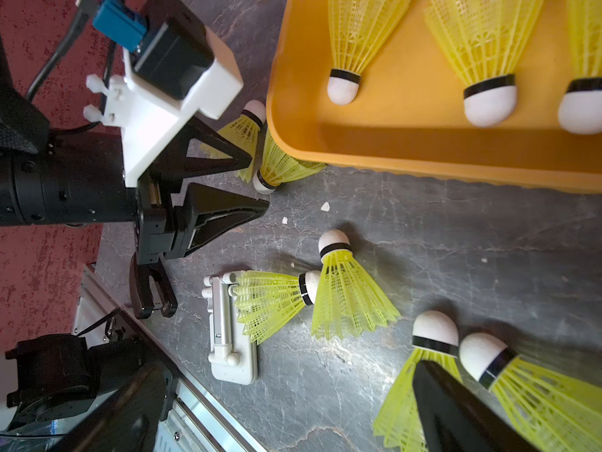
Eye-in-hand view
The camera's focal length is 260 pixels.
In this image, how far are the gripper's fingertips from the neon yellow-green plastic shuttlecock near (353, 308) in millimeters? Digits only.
98

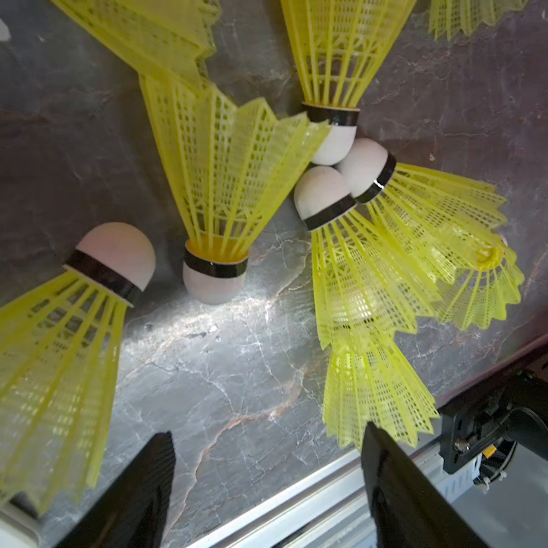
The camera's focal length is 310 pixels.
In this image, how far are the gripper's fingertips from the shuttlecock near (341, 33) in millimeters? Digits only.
137

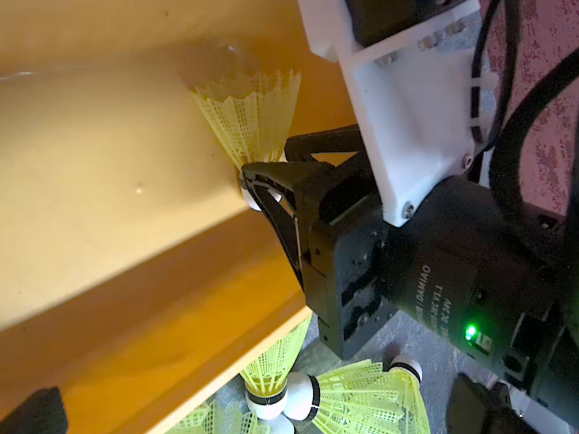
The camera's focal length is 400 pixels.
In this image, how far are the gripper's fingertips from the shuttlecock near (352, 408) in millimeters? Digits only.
208

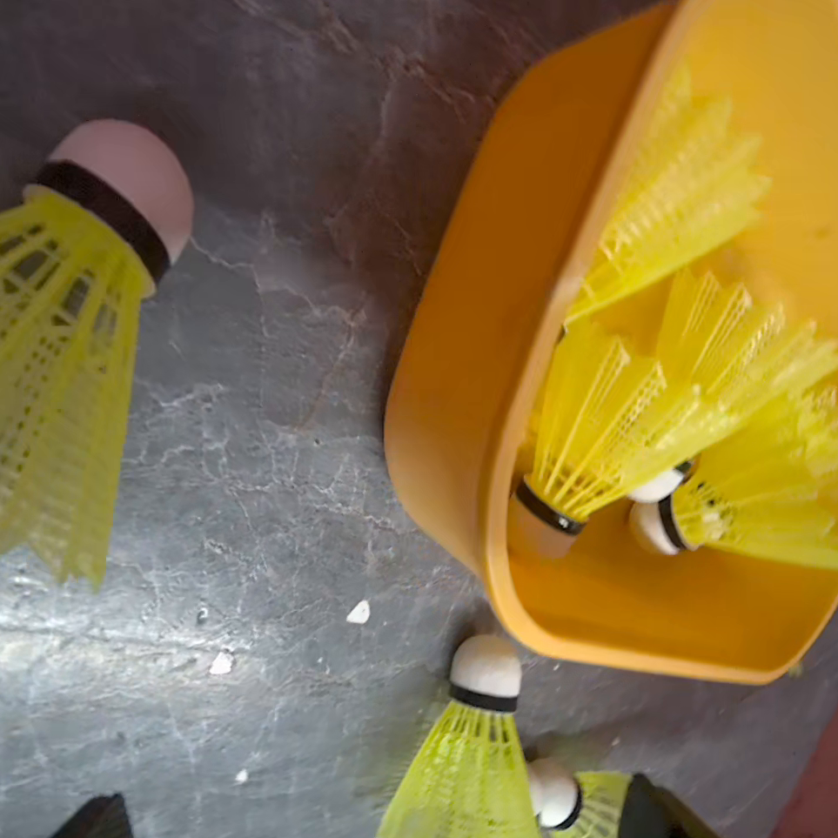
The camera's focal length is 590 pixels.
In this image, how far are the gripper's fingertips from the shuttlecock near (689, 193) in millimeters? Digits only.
152

